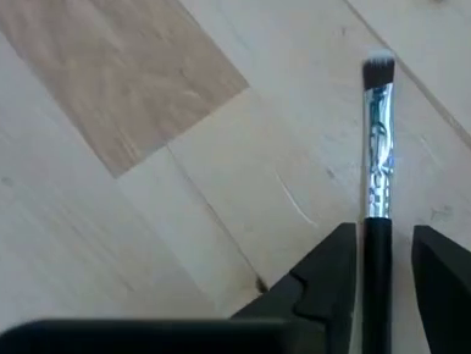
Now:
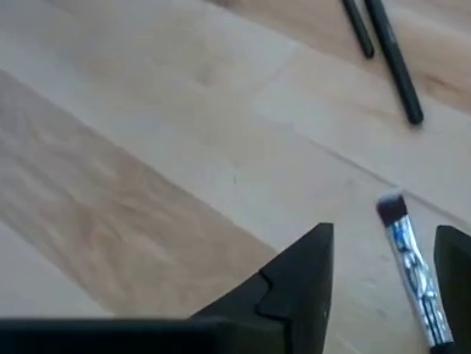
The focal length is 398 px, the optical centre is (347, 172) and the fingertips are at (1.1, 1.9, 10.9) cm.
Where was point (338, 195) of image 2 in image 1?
[327, 40]
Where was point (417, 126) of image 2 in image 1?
out of view
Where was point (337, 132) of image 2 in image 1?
out of view
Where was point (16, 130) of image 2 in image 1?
out of view
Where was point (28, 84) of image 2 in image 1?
out of view
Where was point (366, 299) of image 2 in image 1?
[321, 157]
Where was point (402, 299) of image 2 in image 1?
[356, 166]
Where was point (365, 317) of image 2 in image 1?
[314, 173]
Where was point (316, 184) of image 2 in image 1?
[306, 19]
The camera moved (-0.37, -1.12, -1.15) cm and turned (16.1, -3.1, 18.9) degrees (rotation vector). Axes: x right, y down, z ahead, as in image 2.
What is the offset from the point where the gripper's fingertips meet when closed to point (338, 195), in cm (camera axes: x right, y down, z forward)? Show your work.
Match in image 1: (327, 40)
Lens distortion: small
Corrected for the turn = (327, 40) rotated by (-16.1, 3.1, -18.9) degrees = (327, 164)
Parallax in y = 164 - 195 = -31 px
Pixels from centre = 164 - 172 = -8 px
Depth = (focal length * move down - pixels from centre * move ahead) / parallax = (398 * (-1.12) - (-8) * (-1.15)) / (-31) = (-445.76 - 9.2) / (-31) = -454.96 / (-31) = 14.7 cm
Right of the camera = (x - centre x) * depth / focal length = (338 - 347) * 14.7 / 398 = -0.3 cm
Down from the camera = (y - centre y) * depth / focal length = (195 - 172) * 14.7 / 398 = 0.8 cm
From the fingertips = (right, down, depth) - fingertips = (-0.3, 0.8, 14.7) - (1.1, 1.9, 10.9) = (-1.4, -1.1, 3.8) cm
If I closed now, would that point be between the fingertips? no
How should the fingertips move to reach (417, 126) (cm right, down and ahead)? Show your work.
Match in image 1: out of view, so can't triangulate
Depth by eye ≈ 16.0 cm
Right of the camera = (x - centre x) * depth / focal length = (417 - 347) * 16.0 / 398 = 2.8 cm
Down from the camera = (y - centre y) * depth / focal length = (126 - 172) * 16.0 / 398 = -1.8 cm
From the fingertips = (right, down, depth) - fingertips = (2.8, -1.8, 16.0) - (1.1, 1.9, 10.9) = (1.7, -3.7, 5.1) cm
If I closed now, would that point be between the fingertips? no
